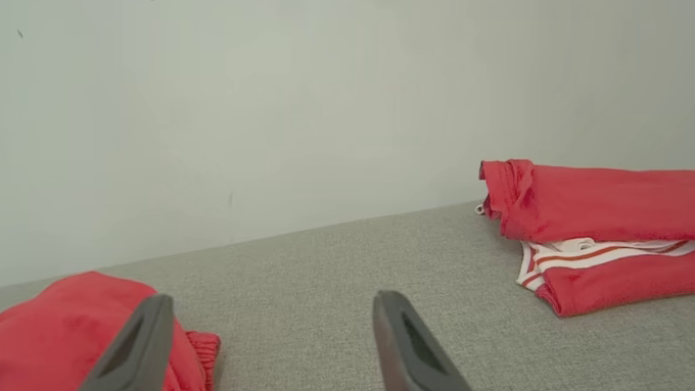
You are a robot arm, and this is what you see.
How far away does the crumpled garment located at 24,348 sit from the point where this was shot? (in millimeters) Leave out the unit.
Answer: 202
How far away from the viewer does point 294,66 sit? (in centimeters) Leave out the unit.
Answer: 59.7
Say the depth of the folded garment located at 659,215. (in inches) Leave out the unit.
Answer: 13.6
